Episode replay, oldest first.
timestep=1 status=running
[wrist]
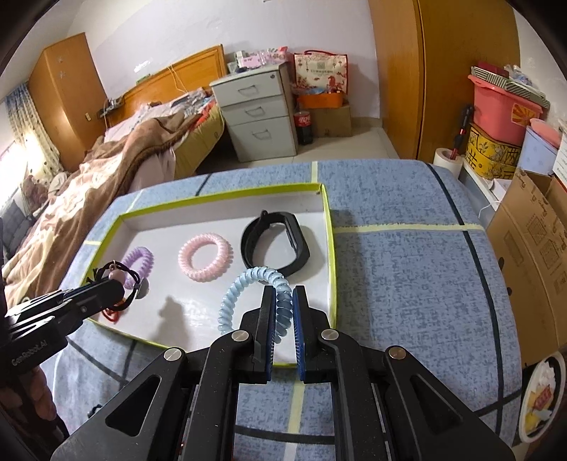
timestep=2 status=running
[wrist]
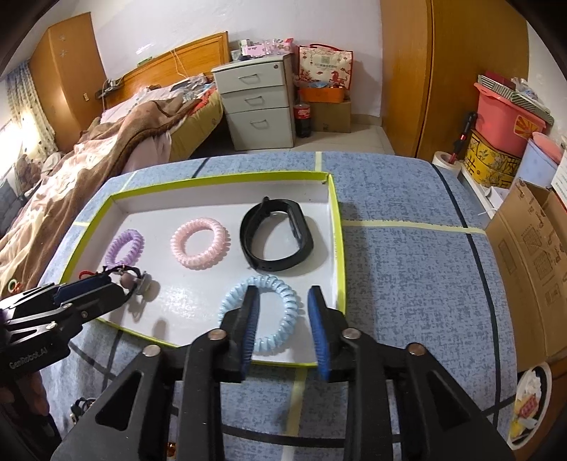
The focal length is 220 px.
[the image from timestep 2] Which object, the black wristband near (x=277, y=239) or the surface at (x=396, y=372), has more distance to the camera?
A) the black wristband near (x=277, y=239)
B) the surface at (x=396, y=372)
A
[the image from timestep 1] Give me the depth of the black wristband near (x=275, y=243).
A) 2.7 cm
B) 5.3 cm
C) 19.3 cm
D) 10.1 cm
C
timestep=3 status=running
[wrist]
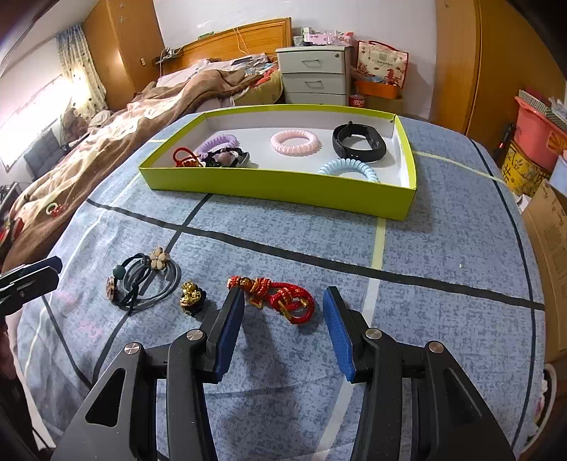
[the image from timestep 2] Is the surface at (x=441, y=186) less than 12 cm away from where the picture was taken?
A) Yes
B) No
B
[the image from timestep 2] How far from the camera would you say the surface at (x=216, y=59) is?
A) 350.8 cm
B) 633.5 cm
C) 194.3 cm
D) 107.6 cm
D
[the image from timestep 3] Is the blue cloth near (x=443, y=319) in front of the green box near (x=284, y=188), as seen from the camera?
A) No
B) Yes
B
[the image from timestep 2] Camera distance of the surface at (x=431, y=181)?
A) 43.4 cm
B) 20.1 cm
B
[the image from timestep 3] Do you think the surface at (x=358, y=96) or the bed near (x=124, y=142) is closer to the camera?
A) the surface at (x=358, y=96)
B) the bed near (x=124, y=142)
B
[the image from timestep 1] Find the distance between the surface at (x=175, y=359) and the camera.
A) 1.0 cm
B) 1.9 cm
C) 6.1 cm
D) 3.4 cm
C
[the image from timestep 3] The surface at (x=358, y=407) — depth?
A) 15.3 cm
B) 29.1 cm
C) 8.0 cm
C
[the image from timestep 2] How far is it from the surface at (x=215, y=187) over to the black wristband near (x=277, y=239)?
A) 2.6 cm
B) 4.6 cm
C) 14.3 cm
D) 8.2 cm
D
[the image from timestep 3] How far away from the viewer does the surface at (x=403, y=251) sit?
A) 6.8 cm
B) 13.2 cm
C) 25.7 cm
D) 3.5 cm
B
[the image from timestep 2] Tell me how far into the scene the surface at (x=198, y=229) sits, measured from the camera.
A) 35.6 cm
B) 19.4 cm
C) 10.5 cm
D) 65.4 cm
B
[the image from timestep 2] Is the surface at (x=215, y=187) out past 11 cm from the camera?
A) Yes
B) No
A
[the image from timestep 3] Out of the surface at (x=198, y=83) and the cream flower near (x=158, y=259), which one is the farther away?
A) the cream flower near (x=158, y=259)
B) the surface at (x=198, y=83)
B
